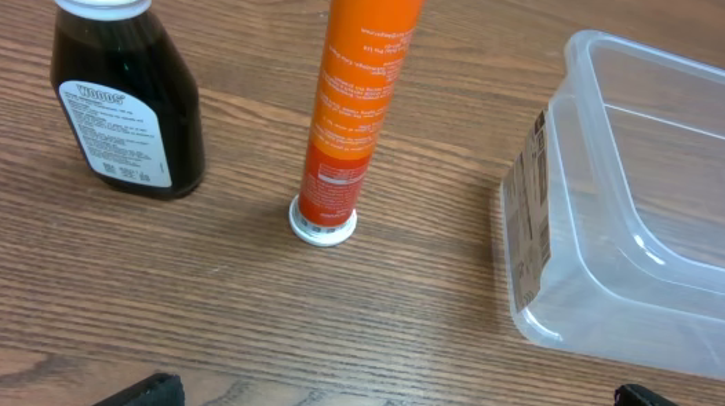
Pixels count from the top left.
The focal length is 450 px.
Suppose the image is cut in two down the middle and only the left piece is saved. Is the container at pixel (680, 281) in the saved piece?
no
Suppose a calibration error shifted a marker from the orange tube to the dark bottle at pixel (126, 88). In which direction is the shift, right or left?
left
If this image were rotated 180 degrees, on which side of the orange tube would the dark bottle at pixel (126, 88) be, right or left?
right
